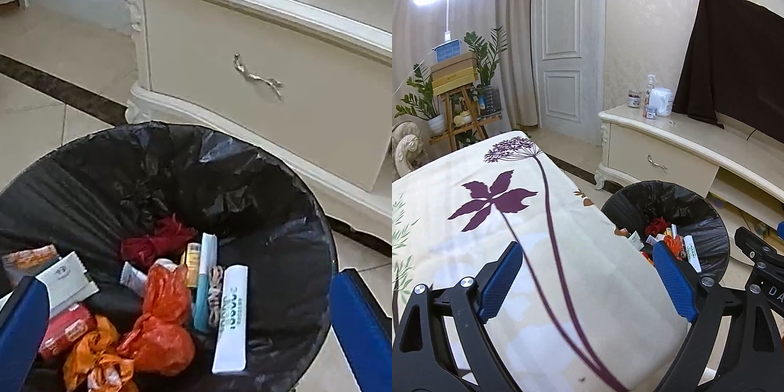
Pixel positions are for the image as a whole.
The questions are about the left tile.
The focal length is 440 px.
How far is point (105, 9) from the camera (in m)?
1.746
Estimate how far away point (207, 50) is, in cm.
90.0
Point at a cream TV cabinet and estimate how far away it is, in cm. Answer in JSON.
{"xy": [325, 25], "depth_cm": 65.2}
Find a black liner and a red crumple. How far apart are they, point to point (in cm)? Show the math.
Black liner: pixel (154, 153), depth ~ 39.6 cm
Red crumple: pixel (157, 235), depth ~ 39.7 cm
Offset across the image ~ 7.5 cm
Depth offset = 39.7 - 39.6 = 0.1 cm
Total distance = sqrt(offset across the image**2 + depth offset**2) = sqrt(7.5**2 + 0.1**2) = 7.5 cm
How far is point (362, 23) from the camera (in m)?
0.638
